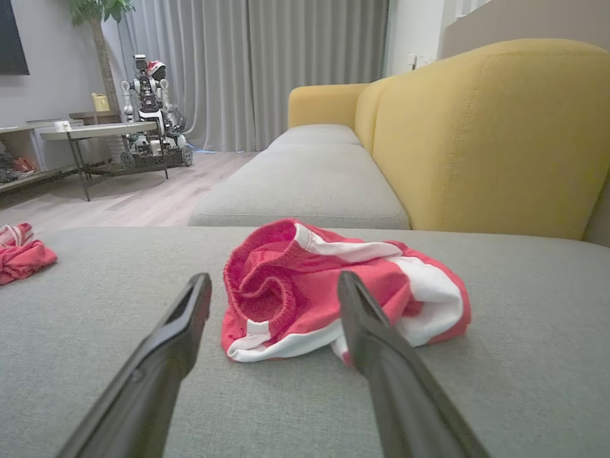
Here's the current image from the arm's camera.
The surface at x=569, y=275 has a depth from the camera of 0.42 m.
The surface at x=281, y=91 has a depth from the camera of 3.82 m.
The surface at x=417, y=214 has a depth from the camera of 0.79 m.
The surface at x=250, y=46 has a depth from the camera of 3.67 m.
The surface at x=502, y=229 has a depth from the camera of 0.69 m.
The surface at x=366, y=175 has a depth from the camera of 1.05 m.
